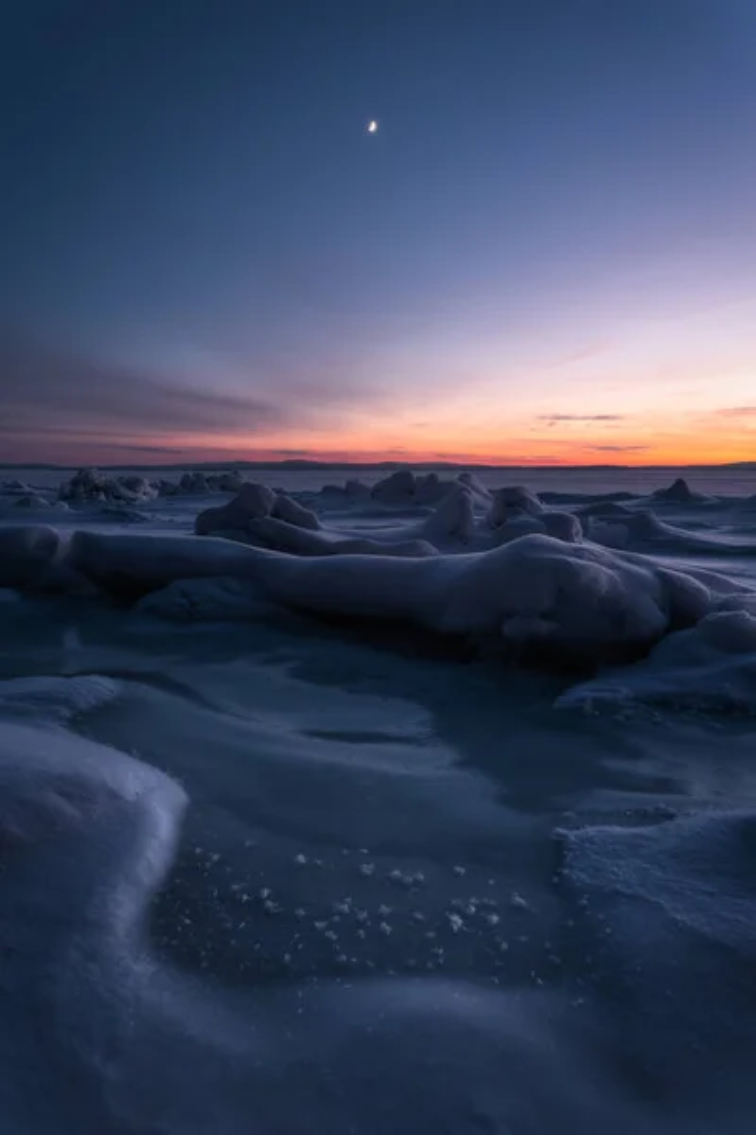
**Question:** Depth estimate for the snow bank at pixel column 441, row 591, please.
**Answer:** roughly 3.81 meters

**Question:** How long is the snow bank at pixel column 441, row 591 please?
**Answer:** roughly 2.78 meters

